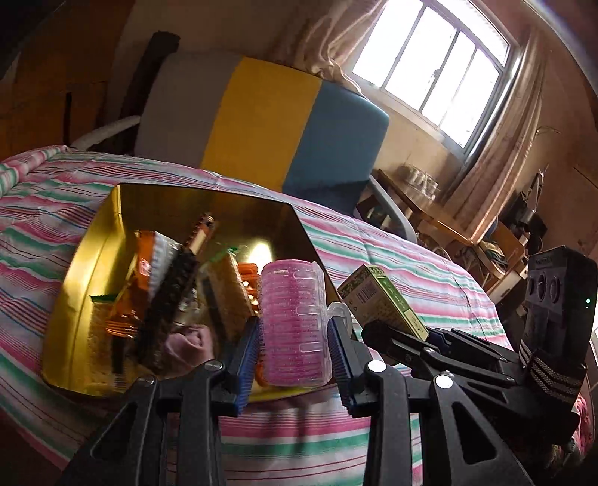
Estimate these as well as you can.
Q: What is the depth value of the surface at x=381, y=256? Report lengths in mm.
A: Roughly 466 mm.
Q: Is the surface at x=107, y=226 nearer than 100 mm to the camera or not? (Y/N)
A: N
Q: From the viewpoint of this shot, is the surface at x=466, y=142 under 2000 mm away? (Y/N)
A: Y
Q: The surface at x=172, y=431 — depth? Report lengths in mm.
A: I'd say 127 mm.
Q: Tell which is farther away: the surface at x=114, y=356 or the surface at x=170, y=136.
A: My answer is the surface at x=170, y=136.
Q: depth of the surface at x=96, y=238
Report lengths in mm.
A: I'd estimate 195 mm.
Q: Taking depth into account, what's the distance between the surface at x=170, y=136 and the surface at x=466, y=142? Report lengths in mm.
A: Approximately 1929 mm.
